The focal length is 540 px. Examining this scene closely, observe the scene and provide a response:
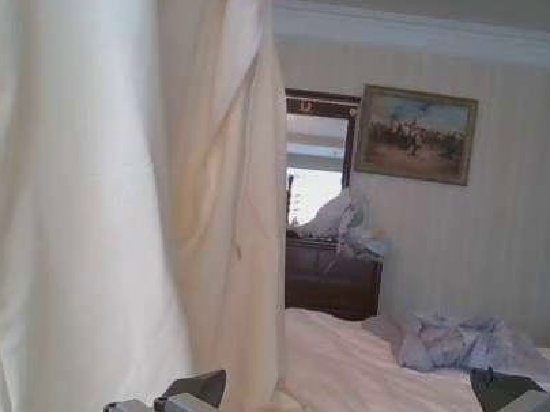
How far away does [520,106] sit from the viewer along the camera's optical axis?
371.9cm

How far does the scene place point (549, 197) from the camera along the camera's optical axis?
144.57 inches

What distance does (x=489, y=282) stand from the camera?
3.663 m

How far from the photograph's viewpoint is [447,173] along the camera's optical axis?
3.716 m

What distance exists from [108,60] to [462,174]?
3619mm

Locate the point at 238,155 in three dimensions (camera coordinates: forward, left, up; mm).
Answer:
(594, 37, 53)

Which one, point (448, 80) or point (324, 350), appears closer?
point (324, 350)

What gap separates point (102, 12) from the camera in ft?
1.266

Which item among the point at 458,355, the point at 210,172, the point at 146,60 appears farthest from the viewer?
the point at 458,355

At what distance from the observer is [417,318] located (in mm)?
1399

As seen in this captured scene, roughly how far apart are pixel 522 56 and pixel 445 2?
0.732 metres

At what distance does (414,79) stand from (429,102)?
192mm

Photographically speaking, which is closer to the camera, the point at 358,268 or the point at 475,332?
the point at 475,332

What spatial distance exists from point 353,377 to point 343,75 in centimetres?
305.9

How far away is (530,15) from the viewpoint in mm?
3496

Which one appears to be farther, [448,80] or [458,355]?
[448,80]

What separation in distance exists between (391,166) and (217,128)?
3.277m

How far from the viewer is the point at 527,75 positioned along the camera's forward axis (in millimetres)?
3727

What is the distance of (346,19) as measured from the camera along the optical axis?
12.529 feet

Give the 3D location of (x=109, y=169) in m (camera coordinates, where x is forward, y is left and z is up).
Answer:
(0.386, 0.113, 0.025)

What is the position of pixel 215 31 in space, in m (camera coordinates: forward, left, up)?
(0.615, 0.063, 0.189)

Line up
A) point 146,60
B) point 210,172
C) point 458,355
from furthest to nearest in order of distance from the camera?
point 458,355
point 210,172
point 146,60

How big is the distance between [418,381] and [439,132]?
2938mm
